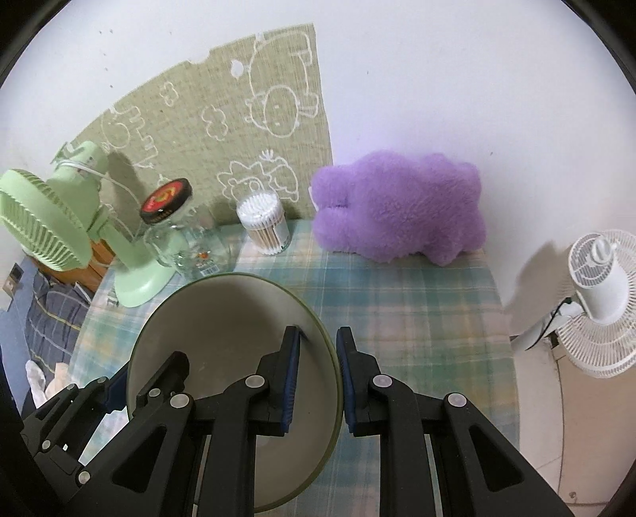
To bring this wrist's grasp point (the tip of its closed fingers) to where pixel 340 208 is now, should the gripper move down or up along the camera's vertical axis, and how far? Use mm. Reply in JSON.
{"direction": "up", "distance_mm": 114}

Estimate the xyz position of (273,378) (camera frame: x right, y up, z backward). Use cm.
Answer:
(-1.6, -3.9, -8.3)

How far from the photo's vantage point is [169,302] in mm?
131

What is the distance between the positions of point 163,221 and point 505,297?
744 millimetres

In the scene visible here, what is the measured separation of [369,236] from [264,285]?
17.7cm

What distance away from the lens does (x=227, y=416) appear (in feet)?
0.198

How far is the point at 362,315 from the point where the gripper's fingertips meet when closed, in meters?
0.147

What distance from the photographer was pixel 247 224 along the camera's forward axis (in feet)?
0.965

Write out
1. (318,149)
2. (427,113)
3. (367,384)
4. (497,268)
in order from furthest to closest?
(497,268)
(318,149)
(427,113)
(367,384)

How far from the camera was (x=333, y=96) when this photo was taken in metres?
0.231

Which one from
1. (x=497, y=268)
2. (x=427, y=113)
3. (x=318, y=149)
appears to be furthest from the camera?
(x=497, y=268)

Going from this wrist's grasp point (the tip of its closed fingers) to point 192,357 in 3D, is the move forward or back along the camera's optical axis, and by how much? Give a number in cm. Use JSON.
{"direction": "forward", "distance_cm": 1.9}

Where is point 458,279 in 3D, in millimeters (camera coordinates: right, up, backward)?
(178, -9, -270)

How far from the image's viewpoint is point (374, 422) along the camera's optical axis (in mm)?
65

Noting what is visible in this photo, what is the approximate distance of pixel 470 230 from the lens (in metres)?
0.250

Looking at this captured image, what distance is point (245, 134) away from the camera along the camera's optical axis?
0.278 m

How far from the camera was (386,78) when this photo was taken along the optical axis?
20.3 centimetres

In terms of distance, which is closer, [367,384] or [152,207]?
[367,384]

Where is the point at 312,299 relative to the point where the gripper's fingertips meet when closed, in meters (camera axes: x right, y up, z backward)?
(-0.006, 0.005, -0.160)

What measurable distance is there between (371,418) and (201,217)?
27.6cm

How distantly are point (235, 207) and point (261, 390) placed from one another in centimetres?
36.3

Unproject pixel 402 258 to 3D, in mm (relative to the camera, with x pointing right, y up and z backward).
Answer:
(112, 18, -303)

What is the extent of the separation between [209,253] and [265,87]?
0.709ft

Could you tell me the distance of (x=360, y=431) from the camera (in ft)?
0.218

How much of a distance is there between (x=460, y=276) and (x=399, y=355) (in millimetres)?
131

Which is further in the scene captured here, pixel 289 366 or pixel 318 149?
pixel 318 149

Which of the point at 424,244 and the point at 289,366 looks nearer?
the point at 289,366
